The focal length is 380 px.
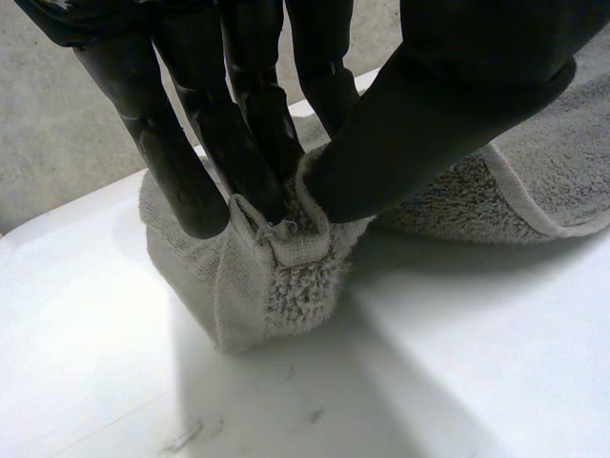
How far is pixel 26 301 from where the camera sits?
31.9cm

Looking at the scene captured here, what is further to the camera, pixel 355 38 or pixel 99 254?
pixel 355 38

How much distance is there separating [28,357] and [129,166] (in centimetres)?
44.7

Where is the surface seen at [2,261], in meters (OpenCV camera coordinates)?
(-0.369, 0.036, 0.451)

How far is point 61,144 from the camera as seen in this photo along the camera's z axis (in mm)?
581

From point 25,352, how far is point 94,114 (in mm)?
451

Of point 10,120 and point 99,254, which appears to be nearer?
point 99,254

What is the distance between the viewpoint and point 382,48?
28.08 inches

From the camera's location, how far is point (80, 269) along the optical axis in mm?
347

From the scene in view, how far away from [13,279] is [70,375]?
0.796ft

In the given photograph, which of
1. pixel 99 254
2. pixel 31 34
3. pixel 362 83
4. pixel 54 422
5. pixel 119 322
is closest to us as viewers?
pixel 54 422

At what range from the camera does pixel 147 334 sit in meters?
0.21

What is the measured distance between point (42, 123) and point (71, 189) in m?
0.11

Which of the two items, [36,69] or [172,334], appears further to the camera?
[36,69]

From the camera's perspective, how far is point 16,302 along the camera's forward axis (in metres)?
0.33

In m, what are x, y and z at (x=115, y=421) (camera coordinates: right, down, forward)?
(-0.085, 0.085, 0.166)

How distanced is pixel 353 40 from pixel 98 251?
1.869ft

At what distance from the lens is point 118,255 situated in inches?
13.74

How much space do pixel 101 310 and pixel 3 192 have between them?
468mm

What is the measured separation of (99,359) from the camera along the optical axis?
21.1cm

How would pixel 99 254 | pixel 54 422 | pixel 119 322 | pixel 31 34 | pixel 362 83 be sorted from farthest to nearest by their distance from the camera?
pixel 362 83 → pixel 31 34 → pixel 99 254 → pixel 119 322 → pixel 54 422

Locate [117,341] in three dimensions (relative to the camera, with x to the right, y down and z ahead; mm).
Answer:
(-112, 65, 221)

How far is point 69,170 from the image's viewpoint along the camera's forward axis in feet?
1.96
